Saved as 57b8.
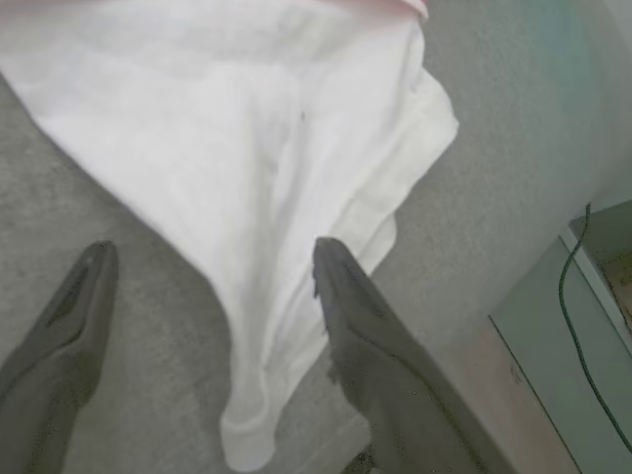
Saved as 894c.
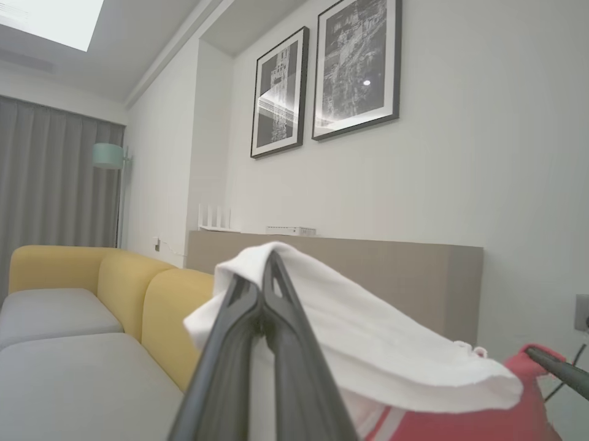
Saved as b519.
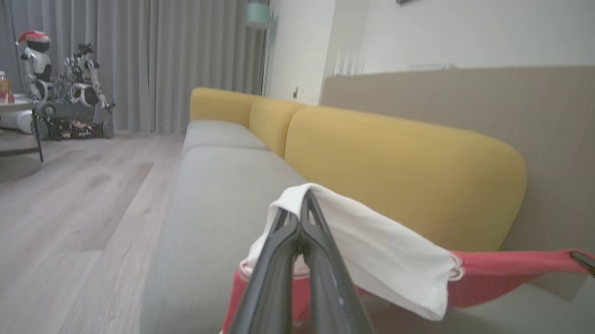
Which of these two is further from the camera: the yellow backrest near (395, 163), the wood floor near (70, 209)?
Of the yellow backrest near (395, 163) and the wood floor near (70, 209), the one farther from the camera is the wood floor.

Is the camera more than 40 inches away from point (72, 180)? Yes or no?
Yes

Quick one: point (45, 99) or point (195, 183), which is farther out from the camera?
When point (195, 183) and point (45, 99) are compared by camera distance, the farther is point (45, 99).

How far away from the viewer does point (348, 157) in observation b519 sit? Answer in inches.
Measured from the camera, point (348, 157) in observation b519 is 33.1 inches away.

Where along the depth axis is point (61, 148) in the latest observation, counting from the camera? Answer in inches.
Relative to the camera, point (61, 148) in the latest observation sits at a depth of 74.8 inches.

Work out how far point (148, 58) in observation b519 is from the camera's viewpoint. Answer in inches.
The image puts point (148, 58) in observation b519 at a depth of 108.5 inches.

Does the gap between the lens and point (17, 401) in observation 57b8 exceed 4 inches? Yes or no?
No

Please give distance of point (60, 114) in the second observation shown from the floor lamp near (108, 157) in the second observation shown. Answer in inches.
A straight line from point (60, 114) in the second observation shown to the floor lamp near (108, 157) in the second observation shown would be 35.0 inches long.

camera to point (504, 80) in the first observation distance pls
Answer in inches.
Looking through the camera, point (504, 80) in the first observation is about 10.4 inches away.

